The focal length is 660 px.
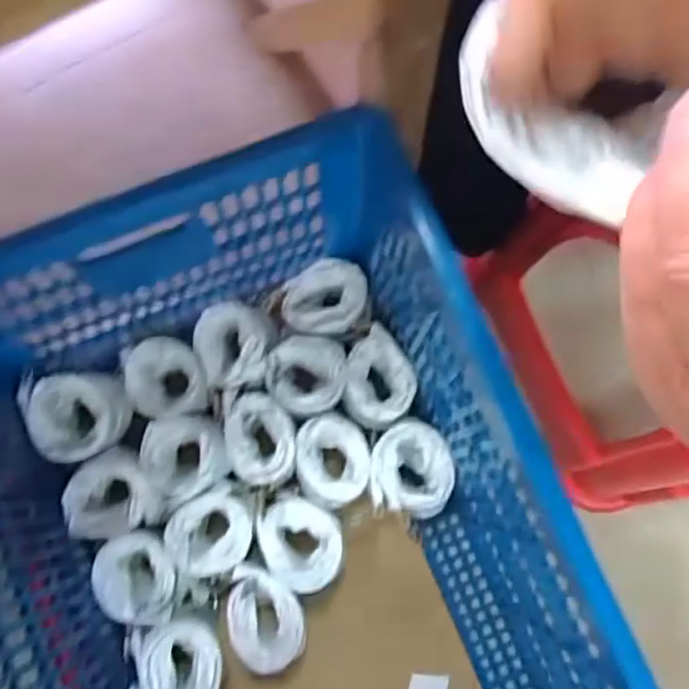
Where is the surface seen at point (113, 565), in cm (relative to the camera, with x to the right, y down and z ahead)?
(-26.6, 25.5, 76.5)

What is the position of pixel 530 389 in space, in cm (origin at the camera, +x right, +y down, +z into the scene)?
(22.9, 5.6, 81.3)

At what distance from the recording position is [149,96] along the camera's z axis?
3.274ft

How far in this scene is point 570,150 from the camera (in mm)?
222

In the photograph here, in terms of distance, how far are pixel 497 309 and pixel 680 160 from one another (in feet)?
2.381

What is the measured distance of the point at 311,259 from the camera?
83.5cm

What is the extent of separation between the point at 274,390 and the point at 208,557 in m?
0.209

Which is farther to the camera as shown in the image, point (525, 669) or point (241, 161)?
point (525, 669)

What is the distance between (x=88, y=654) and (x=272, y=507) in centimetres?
24.9

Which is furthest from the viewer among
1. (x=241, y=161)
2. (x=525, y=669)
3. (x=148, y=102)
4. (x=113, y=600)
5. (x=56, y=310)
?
(x=148, y=102)

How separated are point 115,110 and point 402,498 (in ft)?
2.312

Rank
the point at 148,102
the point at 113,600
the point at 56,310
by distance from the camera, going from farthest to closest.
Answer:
the point at 148,102 → the point at 113,600 → the point at 56,310

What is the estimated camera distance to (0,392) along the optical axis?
29.67 inches

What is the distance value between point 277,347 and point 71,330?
0.239m

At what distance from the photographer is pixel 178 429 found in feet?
2.671

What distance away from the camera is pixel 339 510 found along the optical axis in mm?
842

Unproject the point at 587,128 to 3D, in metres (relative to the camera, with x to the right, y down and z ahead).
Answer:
(0.081, -0.072, 0.221)

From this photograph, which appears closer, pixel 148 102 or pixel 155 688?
pixel 155 688

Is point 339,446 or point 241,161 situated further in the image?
point 339,446

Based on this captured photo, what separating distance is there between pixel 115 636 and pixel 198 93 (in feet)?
2.525

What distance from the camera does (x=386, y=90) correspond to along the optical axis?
52.7 centimetres

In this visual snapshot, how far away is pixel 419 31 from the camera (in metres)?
0.472

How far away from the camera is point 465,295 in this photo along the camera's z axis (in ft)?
1.717
